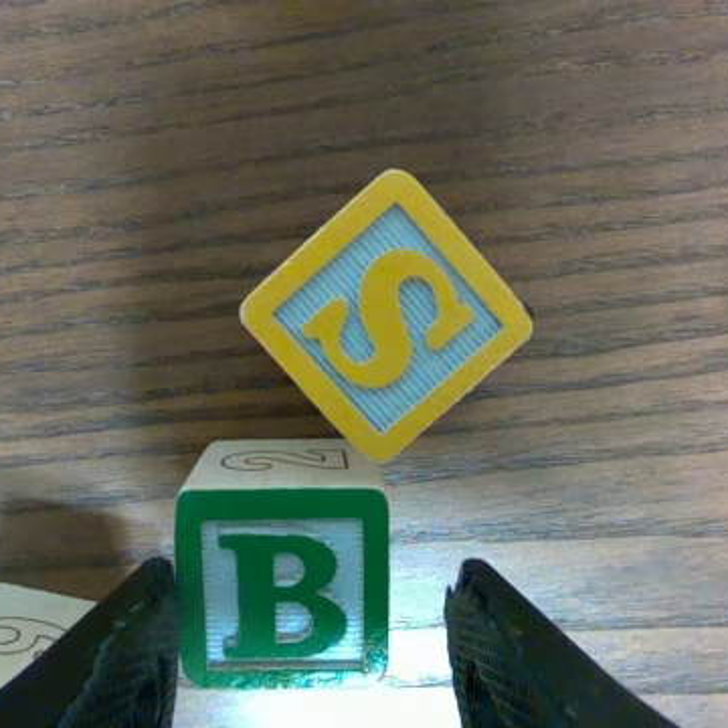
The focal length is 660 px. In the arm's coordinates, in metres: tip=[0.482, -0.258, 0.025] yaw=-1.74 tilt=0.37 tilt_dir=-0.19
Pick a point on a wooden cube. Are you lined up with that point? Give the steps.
Wooden cube: at (284, 506)
Going straight down, the gripper lands at: (301, 596)
Gap right in the image ≈ -0.002 m
Gap up in the image ≈ 0.014 m
Image right, in the arm's axes = (cos(yaw), sin(yaw)) = (cos(-1.74), sin(-1.74)) = (-0.168, -0.986)
Image up, in the arm's axes = (-sin(yaw), cos(yaw)) = (0.986, -0.168)
Move = gap right · image right + gap up · image up = -0.002 · (-0.168, -0.986) + 0.014 · (0.986, -0.168) = (0.014, 0.000) m
Target = tip + move = (0.482, -0.258) + (0.014, 0.000) = (0.496, -0.258) m
Length of the move = √(0.014² + 0.000²) = 0.014 m
Lined up (within 0.02 m)? 0.014 < 0.02, so yes
